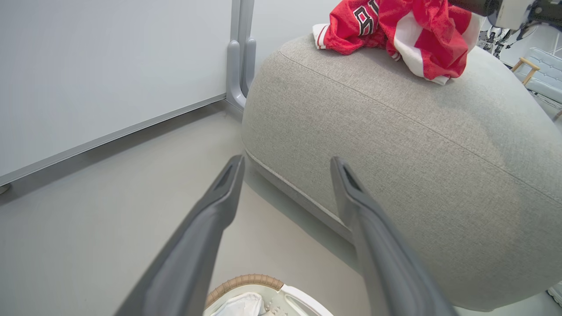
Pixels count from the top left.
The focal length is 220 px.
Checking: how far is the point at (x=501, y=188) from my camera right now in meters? ~0.24 meters
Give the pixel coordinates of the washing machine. I don't see any washing machine in this image.
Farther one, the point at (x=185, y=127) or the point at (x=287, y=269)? The point at (x=185, y=127)
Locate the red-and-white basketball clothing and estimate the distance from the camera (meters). (x=395, y=30), 0.30 meters
